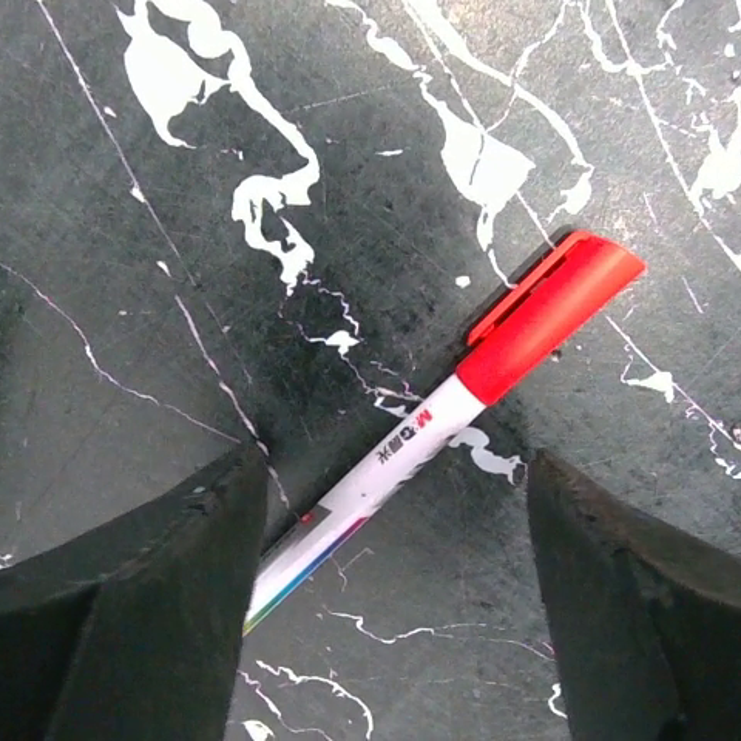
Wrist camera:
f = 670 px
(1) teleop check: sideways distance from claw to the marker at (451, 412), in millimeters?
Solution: Should be 12 millimeters right.
